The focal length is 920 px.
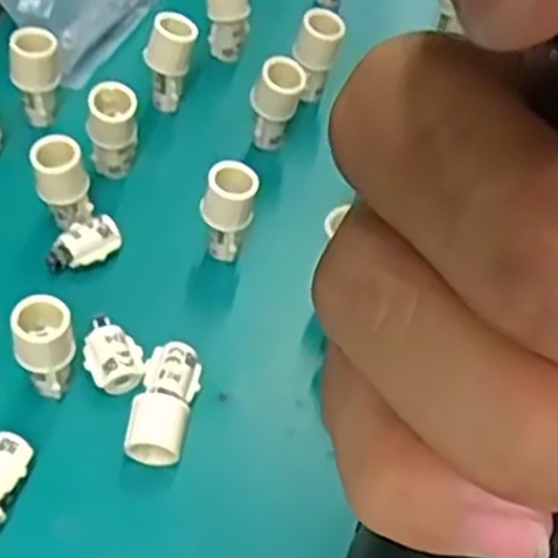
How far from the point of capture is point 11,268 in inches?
16.14

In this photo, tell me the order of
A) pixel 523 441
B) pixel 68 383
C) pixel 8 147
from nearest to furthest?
1. pixel 523 441
2. pixel 68 383
3. pixel 8 147

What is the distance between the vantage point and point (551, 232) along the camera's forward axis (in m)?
0.090

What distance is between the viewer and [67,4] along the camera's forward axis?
42.5 centimetres

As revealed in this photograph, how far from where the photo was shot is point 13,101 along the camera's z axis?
41.2 cm

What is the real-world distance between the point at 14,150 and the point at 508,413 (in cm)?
34.7

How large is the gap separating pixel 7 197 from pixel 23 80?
0.170 ft

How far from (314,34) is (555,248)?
13.06 inches

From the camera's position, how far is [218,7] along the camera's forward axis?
0.425 meters

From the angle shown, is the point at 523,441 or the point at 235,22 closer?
the point at 523,441

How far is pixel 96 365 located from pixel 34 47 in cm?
14.6

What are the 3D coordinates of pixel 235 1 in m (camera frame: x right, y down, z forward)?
(-0.020, -0.125, 0.424)

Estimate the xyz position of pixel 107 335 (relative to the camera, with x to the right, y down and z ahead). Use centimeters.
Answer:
(-6.2, 2.0, 33.4)

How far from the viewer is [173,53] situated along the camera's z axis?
0.401 meters

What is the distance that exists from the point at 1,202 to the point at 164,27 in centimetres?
10.4

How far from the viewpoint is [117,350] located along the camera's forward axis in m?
0.331

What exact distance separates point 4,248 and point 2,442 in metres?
0.127

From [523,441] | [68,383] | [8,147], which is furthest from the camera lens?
[8,147]

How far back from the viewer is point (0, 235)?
1.334 feet

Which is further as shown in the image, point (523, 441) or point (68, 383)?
point (68, 383)

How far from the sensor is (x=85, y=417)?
0.327 m

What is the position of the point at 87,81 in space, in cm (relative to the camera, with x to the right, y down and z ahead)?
(-9.0, -9.2, 43.7)
